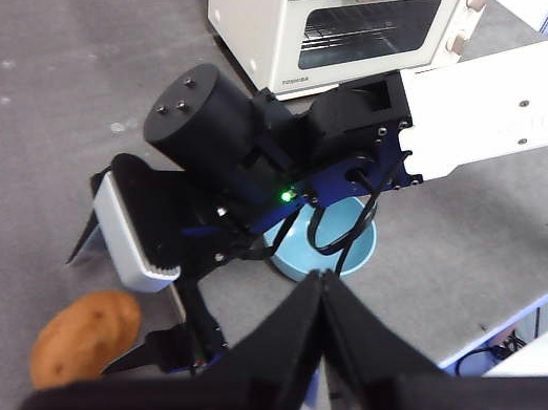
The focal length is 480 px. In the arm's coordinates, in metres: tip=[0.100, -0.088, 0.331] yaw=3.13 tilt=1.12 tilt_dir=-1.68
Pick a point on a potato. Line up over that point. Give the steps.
Potato: pixel (86, 338)
Spot straight below the gripper: below the picture
Gap right in the picture ≈ -0.132 m
Gap up in the picture ≈ 0.108 m
Picture right, in the arm's axes = (cos(yaw), sin(yaw)) = (cos(3.13), sin(3.13)) = (-1.000, 0.012)
Picture up, in the arm's axes = (-sin(yaw), cos(yaw)) = (-0.012, -1.000)
Move = gap right × picture right + gap up × picture up = -0.132 × (-1.000, 0.012) + 0.108 × (-0.012, -1.000) = (0.131, -0.110) m
New position = tip + move = (0.100, -0.088) + (0.131, -0.110) = (0.231, -0.198) m
Distance to move = √(0.131² + (-0.110)²) = 0.171 m
Lined up before moving (within 0.02 m)? 0.171 ≥ 0.02, so no
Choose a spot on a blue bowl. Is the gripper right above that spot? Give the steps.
Blue bowl: pixel (340, 218)
Spot straight below the gripper: below the picture
Gap right in the picture ≈ 0.080 m
Gap up in the picture ≈ 0.278 m
Picture right, in the arm's axes = (cos(yaw), sin(yaw)) = (cos(3.13), sin(3.13)) = (-1.000, 0.012)
Picture up, in the arm's axes = (-sin(yaw), cos(yaw)) = (-0.012, -1.000)
Move = gap right × picture right + gap up × picture up = 0.080 × (-1.000, 0.012) + 0.278 × (-0.012, -1.000) = (-0.083, -0.277) m
New position = tip + move = (0.100, -0.088) + (-0.083, -0.277) = (0.017, -0.365) m
Distance to move = √((-0.083)² + (-0.277)²) = 0.289 m
Lined up (within 0.02 m)? 0.289 ≥ 0.02, so no
